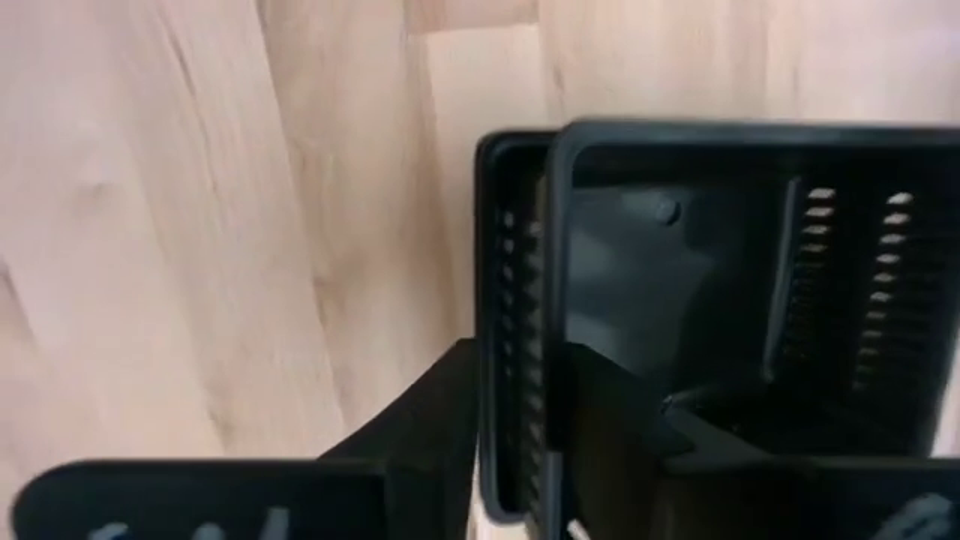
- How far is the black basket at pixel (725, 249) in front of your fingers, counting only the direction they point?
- Still 7.9 centimetres.
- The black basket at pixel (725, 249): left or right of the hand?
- Should be right.
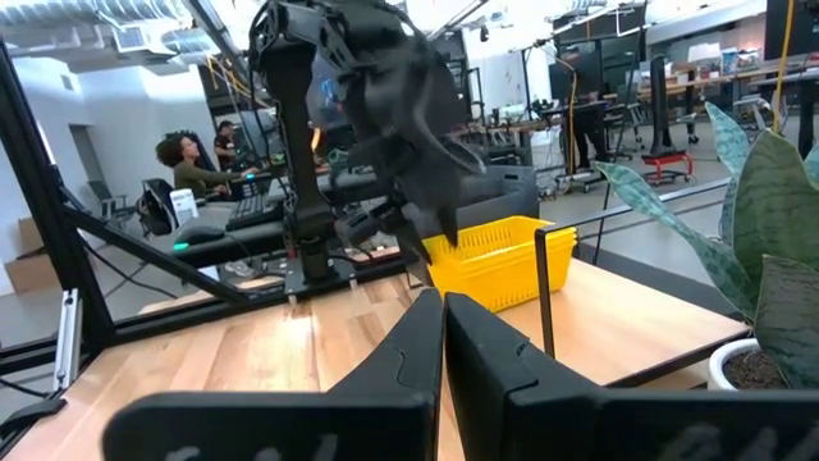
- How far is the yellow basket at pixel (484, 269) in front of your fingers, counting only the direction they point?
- Still 30.3 centimetres.
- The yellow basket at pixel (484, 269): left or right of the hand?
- Should be right.
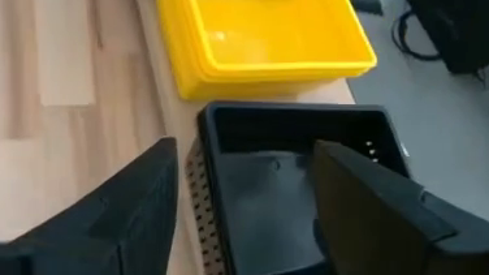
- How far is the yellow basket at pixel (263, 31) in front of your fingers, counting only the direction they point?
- Still 29.6 centimetres.
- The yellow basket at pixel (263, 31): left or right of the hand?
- Should be right.
